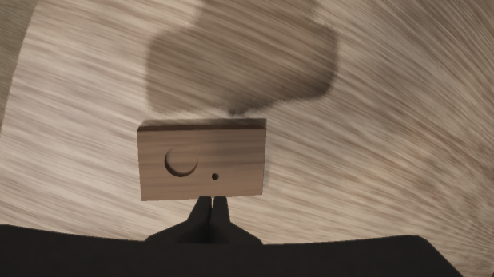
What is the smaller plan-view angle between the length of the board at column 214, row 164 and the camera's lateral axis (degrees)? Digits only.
2

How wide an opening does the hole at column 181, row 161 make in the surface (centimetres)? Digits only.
2.2

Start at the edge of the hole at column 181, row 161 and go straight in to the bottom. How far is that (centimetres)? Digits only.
0.5

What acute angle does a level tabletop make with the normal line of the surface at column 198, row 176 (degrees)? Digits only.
90

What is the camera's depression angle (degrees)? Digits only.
69

